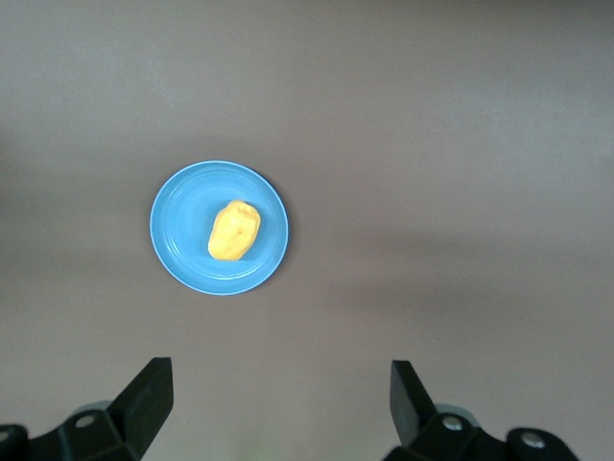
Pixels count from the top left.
When listing objects in order starting from the image's right edge, does the potato come before or after the gripper?

after

If only the right half of the picture were blacked out, would the plate located at x=182, y=239 be mostly blacked out too?

no

In the camera image, does the potato fail to be on the gripper's right?

yes

